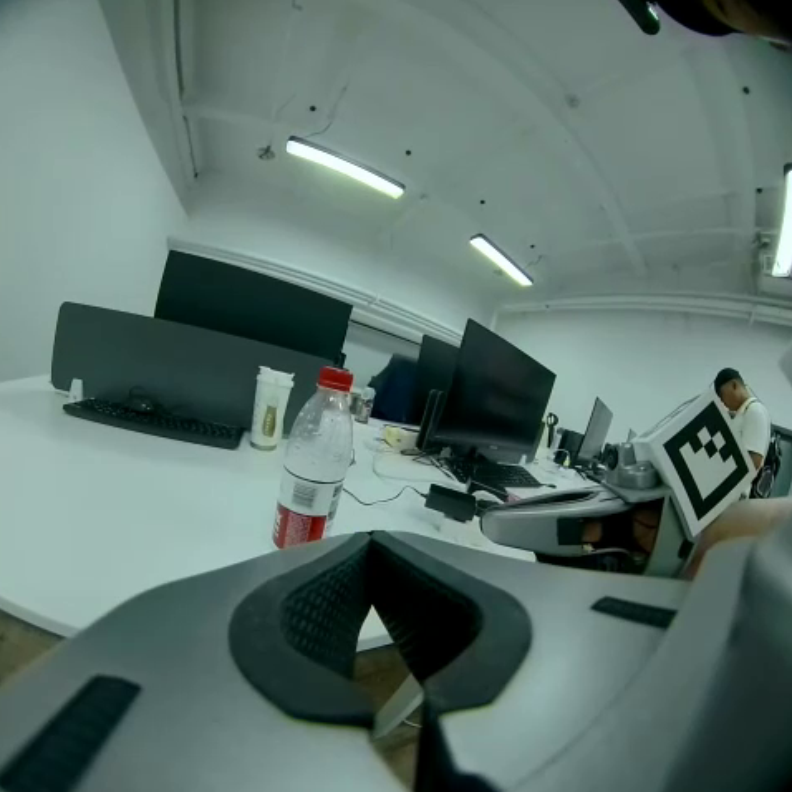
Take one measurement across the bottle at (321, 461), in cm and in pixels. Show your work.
Physical size ≈ 6.1 cm
Opposite edges: (285, 452), (347, 468)
Size in pixels = √((347 − 285)² + (468 − 452)²) = 64 px
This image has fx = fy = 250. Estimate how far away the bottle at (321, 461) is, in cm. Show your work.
Distance = focal length × physical size / size in pixels = 250 × 6.1 / 64 = 23.8 cm
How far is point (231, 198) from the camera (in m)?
2.408
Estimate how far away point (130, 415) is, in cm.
46.3
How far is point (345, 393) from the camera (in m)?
0.232
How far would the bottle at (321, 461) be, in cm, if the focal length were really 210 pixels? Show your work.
Distance = focal length × physical size / size in pixels = 210 × 6.1 / 64 = 20.0 cm
